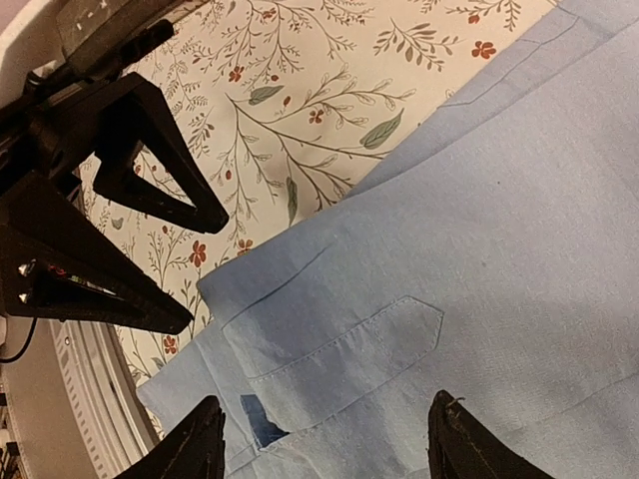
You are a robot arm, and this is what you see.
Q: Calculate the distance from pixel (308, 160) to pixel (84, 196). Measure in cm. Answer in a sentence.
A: Measured in 3D, the distance from pixel (308, 160) to pixel (84, 196) is 33.2 centimeters.
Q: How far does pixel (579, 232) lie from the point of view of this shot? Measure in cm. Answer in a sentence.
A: Pixel (579, 232) is at a depth of 13.2 centimeters.
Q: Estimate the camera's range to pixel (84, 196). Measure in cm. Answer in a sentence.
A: The estimated depth of pixel (84, 196) from the camera is 36.6 centimeters.
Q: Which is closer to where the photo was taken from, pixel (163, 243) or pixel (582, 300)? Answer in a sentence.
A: Of pixel (582, 300) and pixel (163, 243), the one nearer the lens is pixel (582, 300).
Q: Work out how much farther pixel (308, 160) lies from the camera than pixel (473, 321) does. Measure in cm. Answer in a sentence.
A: The range offset of pixel (308, 160) beyond pixel (473, 321) is 7.3 centimeters.
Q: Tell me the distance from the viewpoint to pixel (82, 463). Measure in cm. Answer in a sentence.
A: The estimated depth of pixel (82, 463) from the camera is 27.5 centimeters.
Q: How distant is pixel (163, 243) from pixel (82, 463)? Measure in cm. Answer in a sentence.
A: The straight-line distance between pixel (82, 463) and pixel (163, 243) is 30.7 centimeters.
